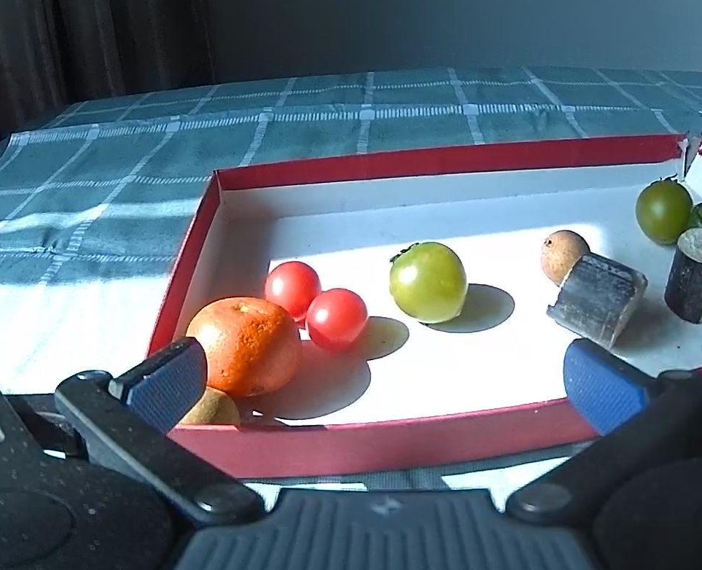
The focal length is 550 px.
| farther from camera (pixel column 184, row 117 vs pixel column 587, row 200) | Pixel column 184, row 117 |
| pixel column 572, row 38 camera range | 97cm |
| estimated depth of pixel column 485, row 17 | 101cm |
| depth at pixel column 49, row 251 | 32cm |
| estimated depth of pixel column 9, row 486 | 6cm |
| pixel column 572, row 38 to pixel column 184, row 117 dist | 86cm |
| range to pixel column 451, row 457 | 17cm |
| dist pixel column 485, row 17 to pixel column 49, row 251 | 99cm |
